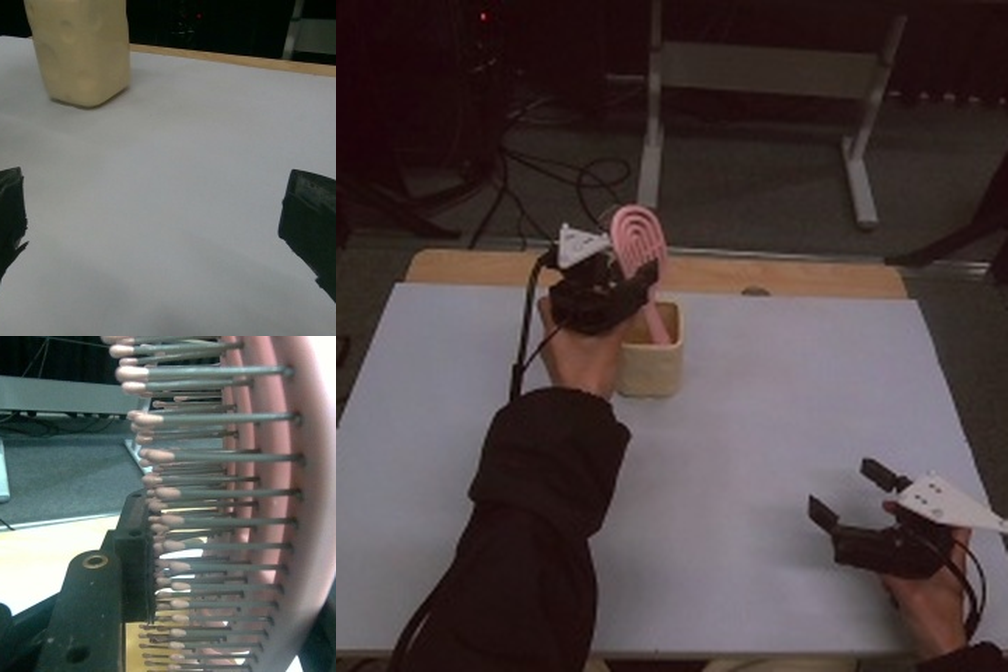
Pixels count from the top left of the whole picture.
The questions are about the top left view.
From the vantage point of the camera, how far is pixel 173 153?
259 mm

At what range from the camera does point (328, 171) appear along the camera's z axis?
239mm

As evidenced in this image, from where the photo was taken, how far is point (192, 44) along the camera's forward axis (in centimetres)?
190.6

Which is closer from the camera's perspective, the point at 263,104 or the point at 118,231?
the point at 118,231

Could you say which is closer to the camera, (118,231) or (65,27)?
(118,231)

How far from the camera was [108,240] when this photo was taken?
0.607ft

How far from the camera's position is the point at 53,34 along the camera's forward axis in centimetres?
27.8

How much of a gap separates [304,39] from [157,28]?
70.5 cm

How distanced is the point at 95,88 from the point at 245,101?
0.515 ft

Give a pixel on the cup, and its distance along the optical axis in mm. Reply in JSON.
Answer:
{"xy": [83, 48], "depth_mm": 279}

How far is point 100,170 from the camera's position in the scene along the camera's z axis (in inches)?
9.45

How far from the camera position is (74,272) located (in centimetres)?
16.6

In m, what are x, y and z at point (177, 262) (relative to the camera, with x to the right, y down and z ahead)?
(0.004, 0.053, 0.174)

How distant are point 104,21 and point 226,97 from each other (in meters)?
0.150

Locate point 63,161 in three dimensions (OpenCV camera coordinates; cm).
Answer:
(-8.9, -0.5, 24.9)

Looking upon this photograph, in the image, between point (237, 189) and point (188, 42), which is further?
point (188, 42)

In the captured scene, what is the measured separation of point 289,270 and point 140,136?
0.535ft

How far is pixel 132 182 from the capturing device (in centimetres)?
22.8
